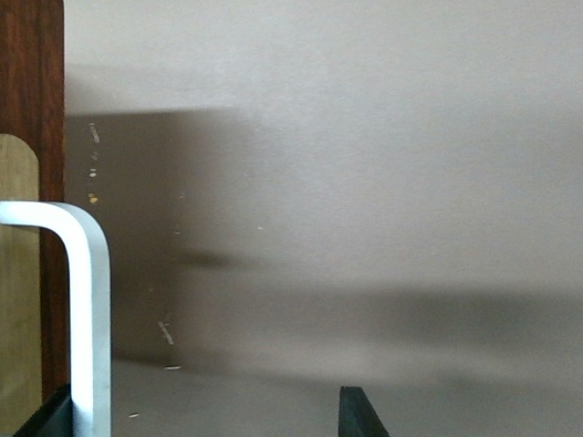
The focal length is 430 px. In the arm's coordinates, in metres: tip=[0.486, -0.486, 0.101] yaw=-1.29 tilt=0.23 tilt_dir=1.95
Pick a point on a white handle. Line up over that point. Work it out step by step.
White handle: at (81, 235)
Spot straight below the gripper: (264, 313)
Offset right in the picture ≈ -0.031 m
Offset up in the picture ≈ 0.065 m
Picture right, in the arm's axes = (cos(yaw), sin(yaw)) = (cos(-1.29), sin(-1.29)) = (0.277, -0.961)
Picture up, in the arm's axes = (-sin(yaw), cos(yaw)) = (0.961, 0.277)
Move = offset right × picture right + offset up × picture up = -0.031 × (0.277, -0.961) + 0.065 × (0.961, 0.277) = (0.054, 0.048) m
Goal = tip + move = (0.486, -0.486) + (0.054, 0.048) = (0.540, -0.438) m
Length of the move = √(0.054² + 0.048²) = 0.072 m
Lined up before moving (within 0.02 m)? 0.072 ≥ 0.02, so no
